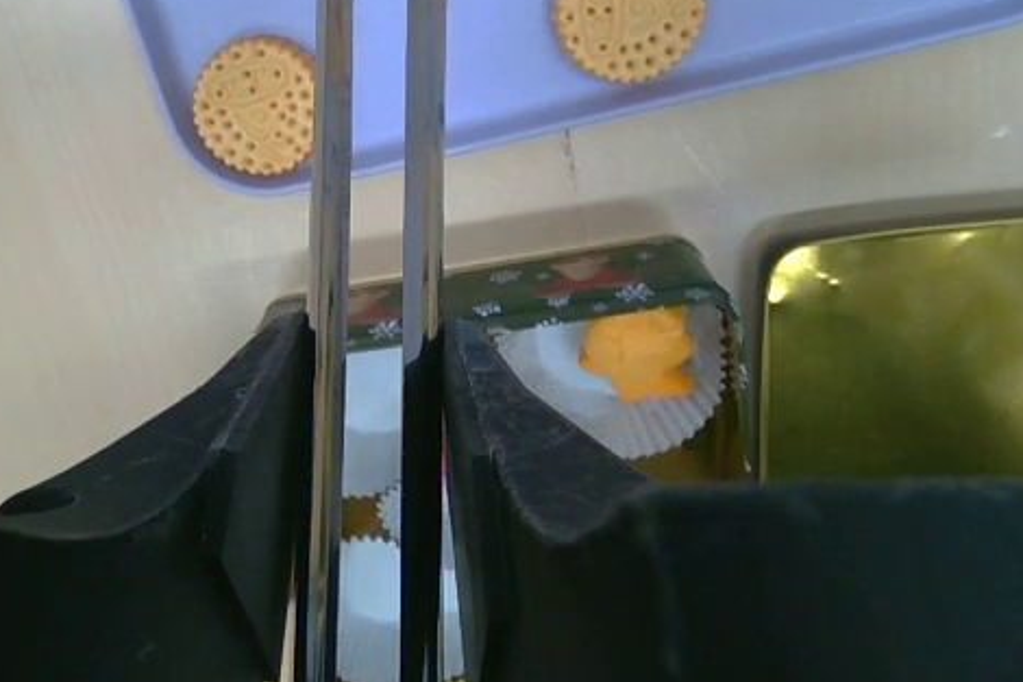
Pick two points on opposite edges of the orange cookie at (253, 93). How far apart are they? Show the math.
Real size ≈ 4.6 cm
Endpoints: (253, 38), (253, 173)
Size in pixels = 173 - 38 = 135 px
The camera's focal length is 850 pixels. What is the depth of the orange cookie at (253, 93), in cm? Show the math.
Distance = focal length · real size / size in pixels = 850 · 4.6 / 135 = 29.0 cm
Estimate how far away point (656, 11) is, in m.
0.270
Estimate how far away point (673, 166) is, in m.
0.301
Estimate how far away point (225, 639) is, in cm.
7.9
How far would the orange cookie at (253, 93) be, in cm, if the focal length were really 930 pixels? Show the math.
Distance = focal length · real size / size in pixels = 930 · 4.6 / 135 = 31.7 cm
